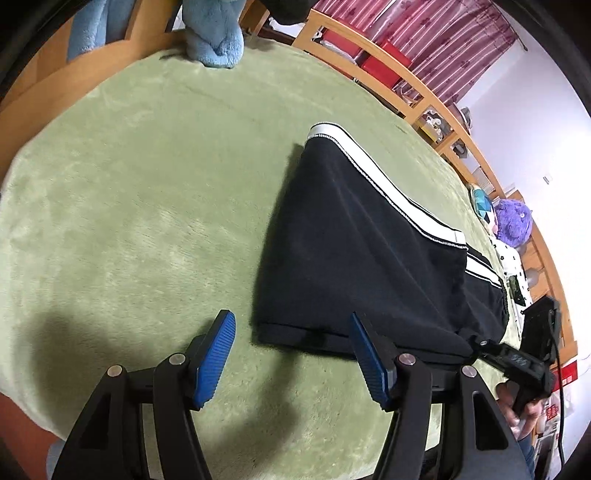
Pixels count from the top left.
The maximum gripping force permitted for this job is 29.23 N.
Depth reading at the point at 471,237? about 61.0cm
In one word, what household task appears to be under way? Folding
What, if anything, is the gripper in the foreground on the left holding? The gripper on the left is not holding anything.
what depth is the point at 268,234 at about 18.2cm
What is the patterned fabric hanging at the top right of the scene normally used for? Covering a window
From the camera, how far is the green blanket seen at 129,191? about 13.1cm
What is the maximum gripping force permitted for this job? The maximum permitted gripping force is 29.23 N.
